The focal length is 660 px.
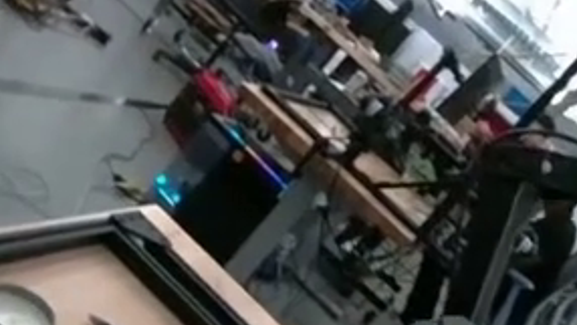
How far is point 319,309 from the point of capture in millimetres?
3148

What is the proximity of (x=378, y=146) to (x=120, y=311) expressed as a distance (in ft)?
7.055

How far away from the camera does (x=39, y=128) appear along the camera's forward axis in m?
2.931

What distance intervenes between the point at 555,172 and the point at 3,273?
53.6 cm

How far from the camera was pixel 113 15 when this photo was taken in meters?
5.030

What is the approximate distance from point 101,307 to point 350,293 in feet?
9.881

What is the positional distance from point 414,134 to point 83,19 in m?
2.837

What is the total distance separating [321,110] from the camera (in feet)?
9.594

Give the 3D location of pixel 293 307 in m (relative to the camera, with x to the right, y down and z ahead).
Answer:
(0.027, 0.662, 2.948)

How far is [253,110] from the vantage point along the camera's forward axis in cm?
243.3

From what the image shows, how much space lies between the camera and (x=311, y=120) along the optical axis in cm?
262.4

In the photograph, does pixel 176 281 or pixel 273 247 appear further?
pixel 273 247

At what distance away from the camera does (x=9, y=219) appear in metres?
2.190

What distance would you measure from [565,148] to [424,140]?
217.7 cm

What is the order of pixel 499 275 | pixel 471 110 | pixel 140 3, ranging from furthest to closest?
pixel 140 3 → pixel 471 110 → pixel 499 275

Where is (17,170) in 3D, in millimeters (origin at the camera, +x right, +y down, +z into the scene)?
(-969, 37, 2504)

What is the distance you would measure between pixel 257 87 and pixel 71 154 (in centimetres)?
95.6

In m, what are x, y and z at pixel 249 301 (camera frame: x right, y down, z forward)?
(-0.052, 0.190, 0.891)

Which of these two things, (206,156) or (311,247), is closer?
(206,156)

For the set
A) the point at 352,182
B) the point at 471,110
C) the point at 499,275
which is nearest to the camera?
the point at 499,275

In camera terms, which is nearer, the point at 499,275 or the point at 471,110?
the point at 499,275

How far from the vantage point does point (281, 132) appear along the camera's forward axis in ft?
7.808

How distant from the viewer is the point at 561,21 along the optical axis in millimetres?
4339
